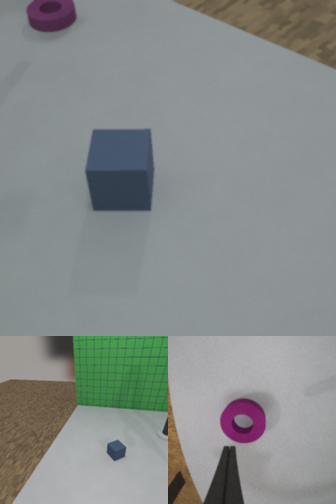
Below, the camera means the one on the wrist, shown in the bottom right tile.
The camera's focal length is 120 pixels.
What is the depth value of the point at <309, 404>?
174 mm

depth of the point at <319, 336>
127 mm

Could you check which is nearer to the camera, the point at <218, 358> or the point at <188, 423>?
the point at <218, 358>

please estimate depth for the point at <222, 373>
163 mm

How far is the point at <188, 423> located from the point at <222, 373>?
117 mm

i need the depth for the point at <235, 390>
173 mm

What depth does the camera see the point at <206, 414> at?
195 mm

